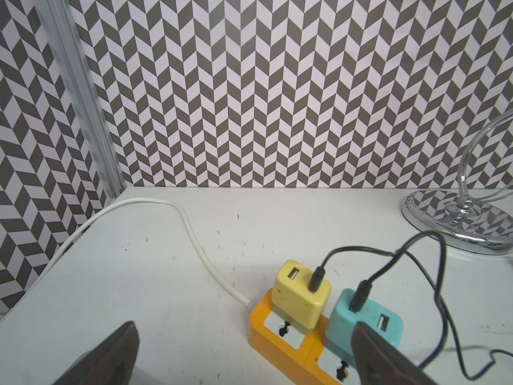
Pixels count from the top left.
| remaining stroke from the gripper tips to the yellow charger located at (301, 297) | 6 centimetres |
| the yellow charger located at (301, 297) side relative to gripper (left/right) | right |
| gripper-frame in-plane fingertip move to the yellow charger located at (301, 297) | 6 centimetres right, 5 centimetres down |
